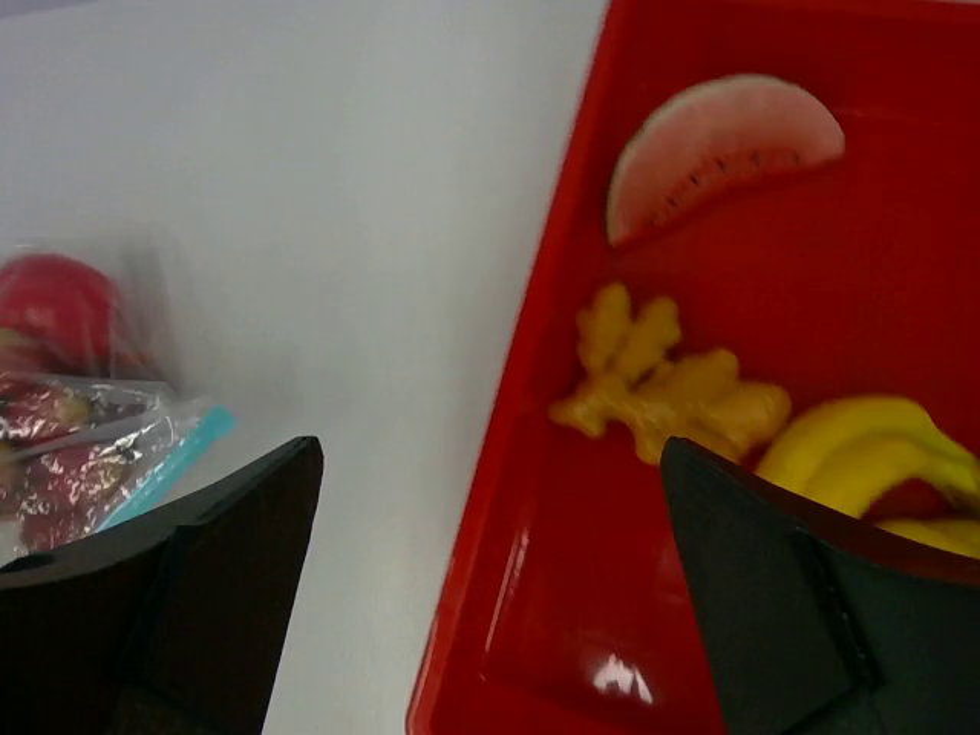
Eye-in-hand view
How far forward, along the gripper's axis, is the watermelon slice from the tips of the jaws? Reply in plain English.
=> About 25.4 centimeters, forward only.
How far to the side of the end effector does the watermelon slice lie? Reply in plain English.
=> Should be 14.1 centimeters to the right.
